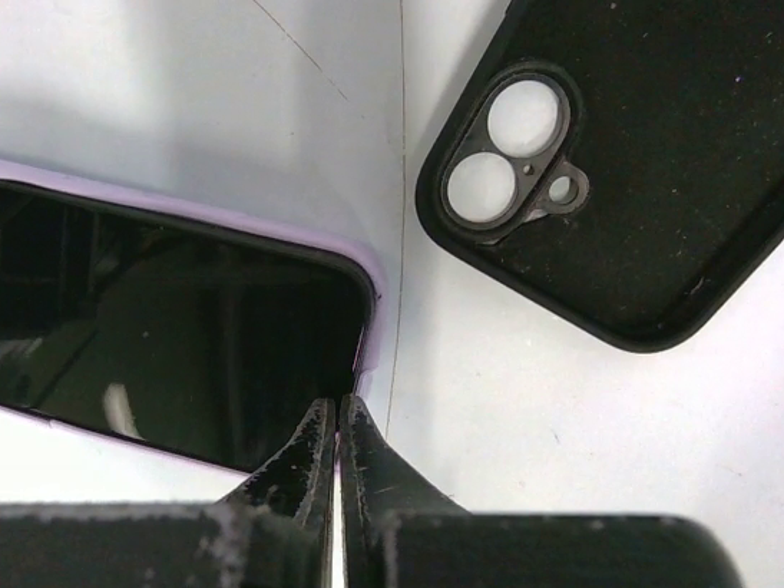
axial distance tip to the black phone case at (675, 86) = 0.04 m.
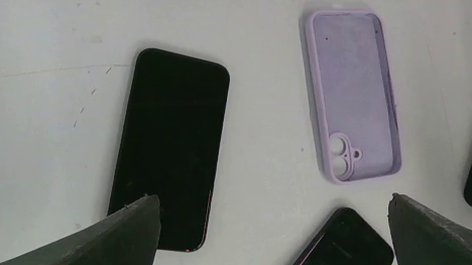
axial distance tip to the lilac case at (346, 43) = 0.22 m.
